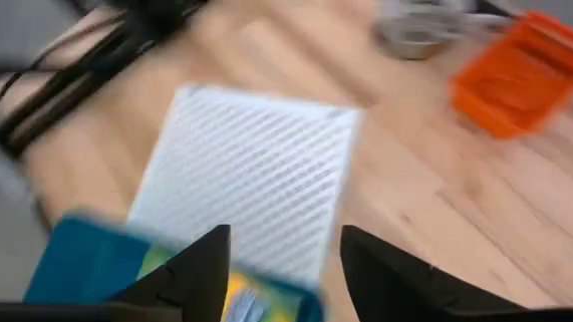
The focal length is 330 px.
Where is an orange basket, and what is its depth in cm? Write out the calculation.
Position in the image: (514, 84)
Edges: (492, 45), (552, 110)
Size in pixels = √((552 - 492)² + (110 - 45)²) = 88 px
Real size ≈ 11.9 cm
Depth = focal length × real size / size in pixels = 330 × 11.9 / 88 = 44.6 cm
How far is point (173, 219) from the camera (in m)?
0.35
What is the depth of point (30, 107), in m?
0.61
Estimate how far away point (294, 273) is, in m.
0.31
